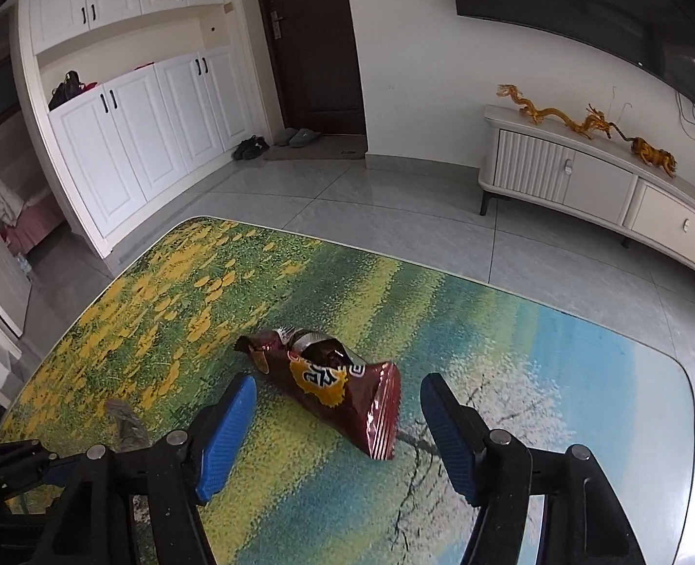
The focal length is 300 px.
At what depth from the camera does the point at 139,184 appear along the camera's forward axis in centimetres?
142.5

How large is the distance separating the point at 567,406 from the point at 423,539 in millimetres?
111

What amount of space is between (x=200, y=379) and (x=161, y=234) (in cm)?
159.8

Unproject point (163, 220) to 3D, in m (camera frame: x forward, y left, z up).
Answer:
(1.541, 1.107, 0.392)

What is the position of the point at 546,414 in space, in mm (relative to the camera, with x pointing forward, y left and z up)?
(131, -115, -73)

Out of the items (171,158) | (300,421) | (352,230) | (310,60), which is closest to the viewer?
(300,421)

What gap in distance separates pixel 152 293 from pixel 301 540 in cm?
25.6

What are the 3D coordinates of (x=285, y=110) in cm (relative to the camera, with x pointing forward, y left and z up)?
(215.5, 49.4, 143.8)

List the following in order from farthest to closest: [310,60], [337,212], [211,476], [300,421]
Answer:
[310,60] → [337,212] → [300,421] → [211,476]

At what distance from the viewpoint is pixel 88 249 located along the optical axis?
150.0 cm

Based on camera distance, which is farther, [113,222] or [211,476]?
[113,222]

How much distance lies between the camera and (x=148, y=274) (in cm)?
27.8

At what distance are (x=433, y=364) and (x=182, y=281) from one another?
233 mm

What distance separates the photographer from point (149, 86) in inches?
47.80

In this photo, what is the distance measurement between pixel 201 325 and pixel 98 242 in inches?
67.74

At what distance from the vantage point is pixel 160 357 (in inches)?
7.59

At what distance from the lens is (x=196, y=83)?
1.51 m

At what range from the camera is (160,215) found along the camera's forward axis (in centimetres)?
158.1

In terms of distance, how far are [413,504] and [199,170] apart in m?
2.21

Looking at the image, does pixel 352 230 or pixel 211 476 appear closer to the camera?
pixel 211 476

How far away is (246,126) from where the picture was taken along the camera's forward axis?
2059 millimetres

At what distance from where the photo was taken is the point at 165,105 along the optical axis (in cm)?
137.4
